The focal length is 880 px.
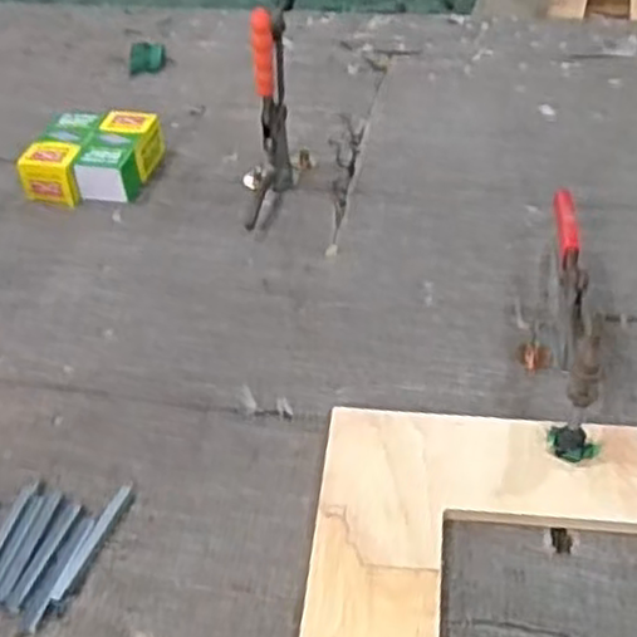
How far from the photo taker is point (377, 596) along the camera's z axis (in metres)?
0.636

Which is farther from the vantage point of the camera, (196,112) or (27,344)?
(196,112)

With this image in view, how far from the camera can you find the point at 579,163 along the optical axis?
3.440 ft

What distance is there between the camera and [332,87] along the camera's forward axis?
1230mm

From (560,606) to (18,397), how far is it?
0.520 metres

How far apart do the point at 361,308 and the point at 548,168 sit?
315 millimetres

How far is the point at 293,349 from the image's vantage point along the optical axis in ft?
2.826

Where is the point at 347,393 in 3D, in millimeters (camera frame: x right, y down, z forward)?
(27, 70, 809)

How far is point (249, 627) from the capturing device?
0.637 meters

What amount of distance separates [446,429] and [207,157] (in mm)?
540

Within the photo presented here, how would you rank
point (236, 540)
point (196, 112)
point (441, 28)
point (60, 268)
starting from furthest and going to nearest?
1. point (441, 28)
2. point (196, 112)
3. point (60, 268)
4. point (236, 540)

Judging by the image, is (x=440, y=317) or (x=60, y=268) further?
(x=60, y=268)

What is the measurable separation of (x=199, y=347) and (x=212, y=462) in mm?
150

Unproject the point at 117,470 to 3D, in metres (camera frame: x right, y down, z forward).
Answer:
(-0.173, 0.131, 0.754)

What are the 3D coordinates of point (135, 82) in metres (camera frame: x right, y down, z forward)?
(-0.255, -0.327, 1.261)

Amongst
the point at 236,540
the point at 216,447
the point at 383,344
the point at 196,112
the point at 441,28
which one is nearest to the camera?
the point at 236,540

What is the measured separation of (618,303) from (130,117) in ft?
2.032

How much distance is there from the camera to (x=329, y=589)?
25.29 inches

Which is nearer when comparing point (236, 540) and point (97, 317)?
point (236, 540)

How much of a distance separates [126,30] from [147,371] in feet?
2.349

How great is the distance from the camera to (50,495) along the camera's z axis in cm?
73.2

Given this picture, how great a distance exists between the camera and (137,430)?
79.0cm

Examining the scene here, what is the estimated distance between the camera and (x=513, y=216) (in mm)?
976
